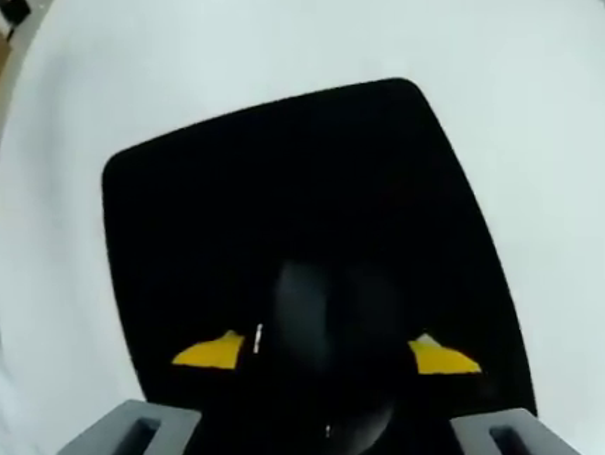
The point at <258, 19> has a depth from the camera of 7 inches.
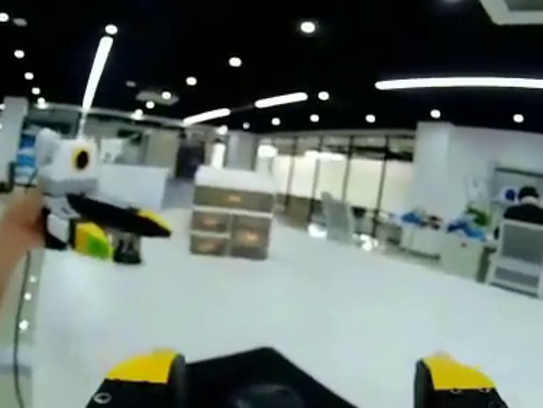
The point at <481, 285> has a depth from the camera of 32 inches.
